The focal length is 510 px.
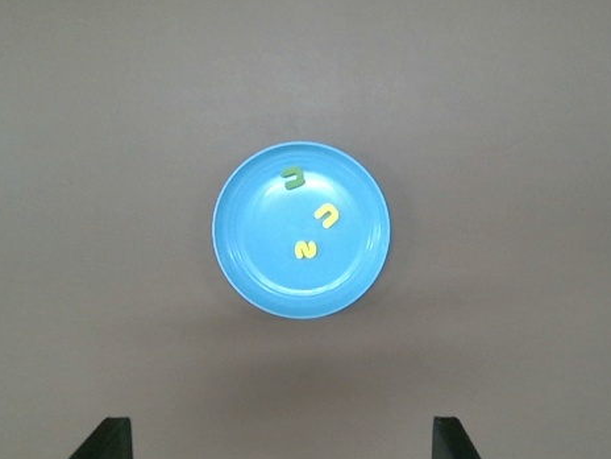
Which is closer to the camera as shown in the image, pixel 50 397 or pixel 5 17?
pixel 5 17

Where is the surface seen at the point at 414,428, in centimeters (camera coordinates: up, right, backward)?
(-24.0, 13.2, -61.1)

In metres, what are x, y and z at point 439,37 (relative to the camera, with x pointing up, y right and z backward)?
(0.215, 0.150, -0.570)

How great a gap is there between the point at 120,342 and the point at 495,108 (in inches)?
20.29

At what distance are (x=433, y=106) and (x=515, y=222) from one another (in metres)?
0.164

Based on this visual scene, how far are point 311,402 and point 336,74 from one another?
0.385 metres

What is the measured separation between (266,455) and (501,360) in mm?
306

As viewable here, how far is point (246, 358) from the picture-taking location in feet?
1.993

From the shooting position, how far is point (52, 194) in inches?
23.44

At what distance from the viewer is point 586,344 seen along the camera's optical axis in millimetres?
598

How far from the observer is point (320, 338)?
0.604 metres

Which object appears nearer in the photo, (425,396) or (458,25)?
(458,25)

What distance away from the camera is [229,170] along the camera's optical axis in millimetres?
589

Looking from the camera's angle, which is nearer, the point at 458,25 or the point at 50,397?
the point at 458,25

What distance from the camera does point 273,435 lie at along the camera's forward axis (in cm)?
61.5

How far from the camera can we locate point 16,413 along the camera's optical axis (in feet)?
2.033

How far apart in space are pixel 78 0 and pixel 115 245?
10.95 inches

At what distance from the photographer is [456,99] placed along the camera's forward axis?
57.6cm

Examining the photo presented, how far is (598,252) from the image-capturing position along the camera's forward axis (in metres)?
0.588

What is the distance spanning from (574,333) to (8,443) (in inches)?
27.51

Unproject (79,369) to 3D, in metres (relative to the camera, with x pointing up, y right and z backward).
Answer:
(-0.168, -0.271, -0.613)
